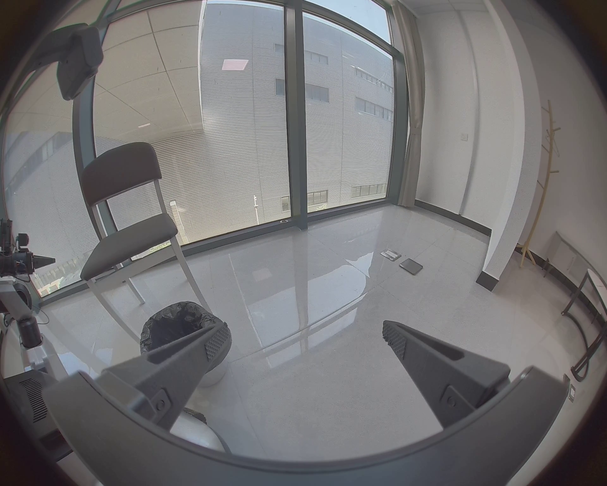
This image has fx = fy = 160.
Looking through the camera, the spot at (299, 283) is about 87.0 cm away.
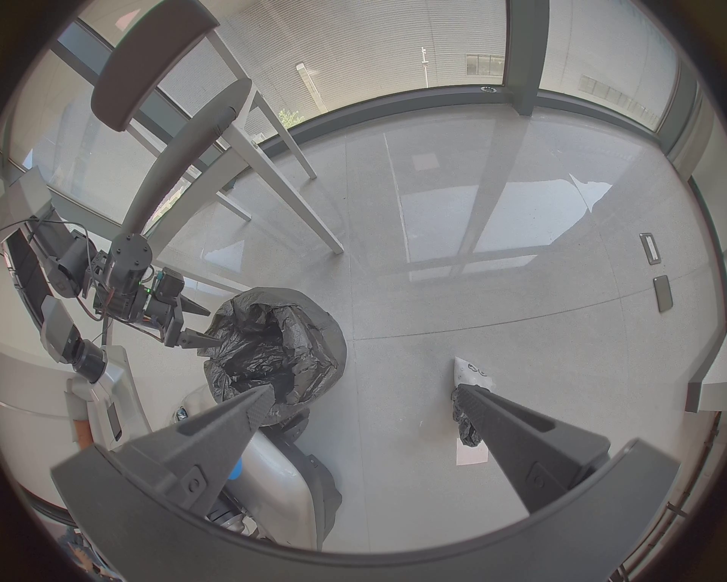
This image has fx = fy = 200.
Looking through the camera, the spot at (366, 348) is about 48.3 cm away.
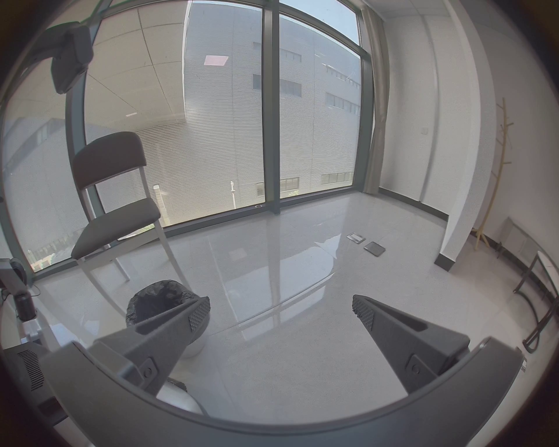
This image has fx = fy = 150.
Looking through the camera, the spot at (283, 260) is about 89.4 cm away.
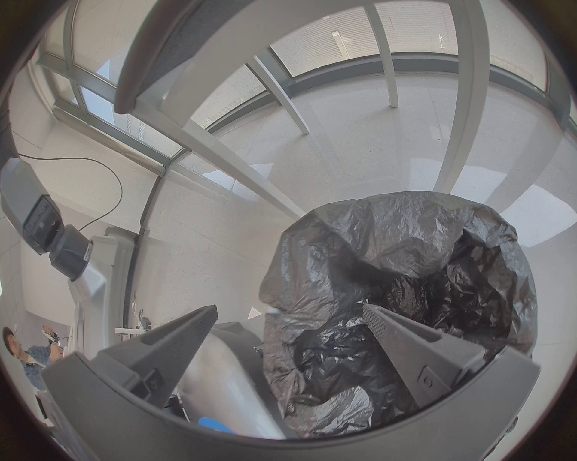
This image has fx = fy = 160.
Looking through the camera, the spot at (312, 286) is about 12.0 cm away.
